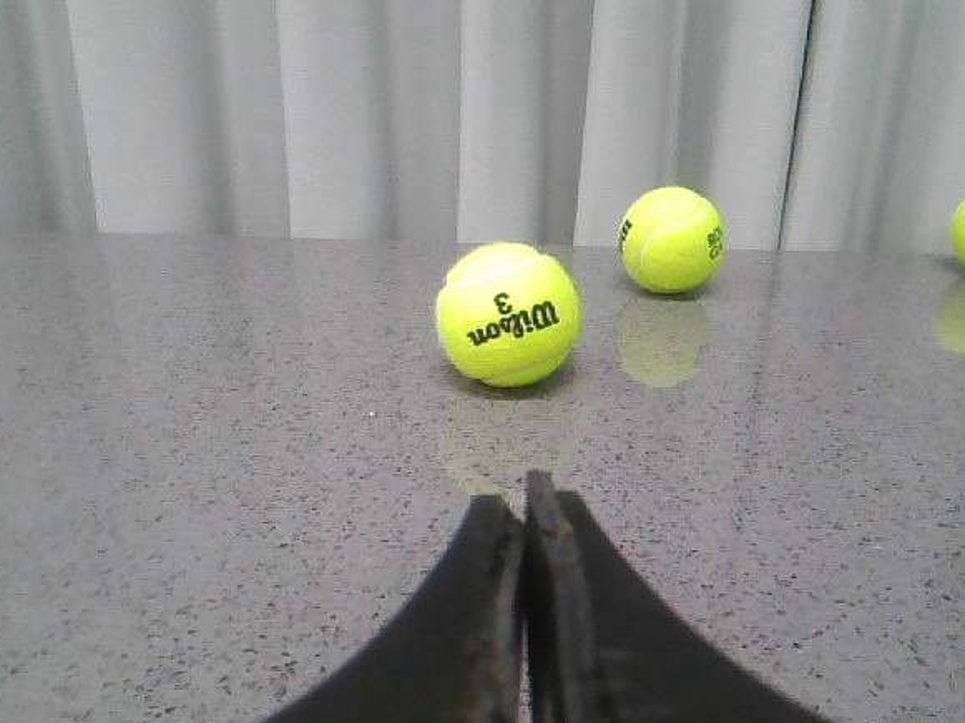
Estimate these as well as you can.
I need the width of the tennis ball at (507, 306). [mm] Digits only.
67
